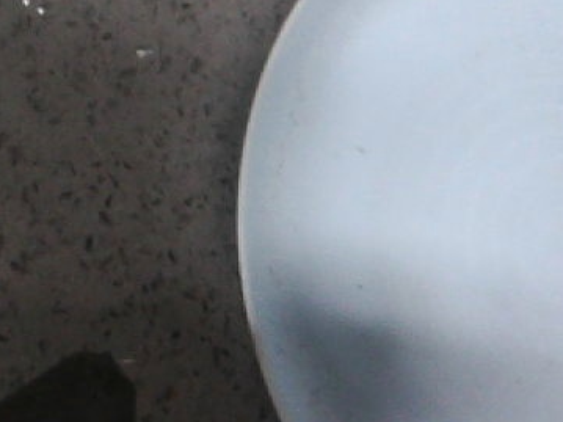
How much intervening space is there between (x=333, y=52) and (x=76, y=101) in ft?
0.197

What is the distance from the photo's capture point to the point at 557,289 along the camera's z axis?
0.667ft

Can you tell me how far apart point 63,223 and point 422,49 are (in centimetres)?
9.9

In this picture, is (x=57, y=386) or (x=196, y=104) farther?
(x=196, y=104)

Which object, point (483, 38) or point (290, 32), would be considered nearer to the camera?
point (290, 32)

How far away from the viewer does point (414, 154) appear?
199 millimetres

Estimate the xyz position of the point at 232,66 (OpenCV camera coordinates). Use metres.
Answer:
(-0.012, -0.036, 0.194)

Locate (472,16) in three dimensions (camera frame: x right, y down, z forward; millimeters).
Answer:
(51, -52, 204)

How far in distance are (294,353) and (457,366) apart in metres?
0.046

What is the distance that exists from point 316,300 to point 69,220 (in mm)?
59

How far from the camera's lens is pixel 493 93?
207 mm

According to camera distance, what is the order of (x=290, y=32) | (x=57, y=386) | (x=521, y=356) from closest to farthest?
(x=57, y=386) → (x=290, y=32) → (x=521, y=356)

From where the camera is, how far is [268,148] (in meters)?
0.173

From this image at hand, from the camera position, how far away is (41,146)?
0.179 meters

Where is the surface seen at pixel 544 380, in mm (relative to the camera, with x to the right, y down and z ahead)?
(70, 45, 198)

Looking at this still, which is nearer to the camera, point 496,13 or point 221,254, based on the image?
point 221,254

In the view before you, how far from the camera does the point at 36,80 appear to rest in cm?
18.1

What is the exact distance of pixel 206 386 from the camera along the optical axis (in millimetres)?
178

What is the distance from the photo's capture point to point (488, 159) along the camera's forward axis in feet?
0.671

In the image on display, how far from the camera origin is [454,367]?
0.633ft

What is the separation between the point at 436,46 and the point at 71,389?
140 millimetres

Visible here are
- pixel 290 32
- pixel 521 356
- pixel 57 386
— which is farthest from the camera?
pixel 521 356

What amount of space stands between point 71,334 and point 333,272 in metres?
0.061
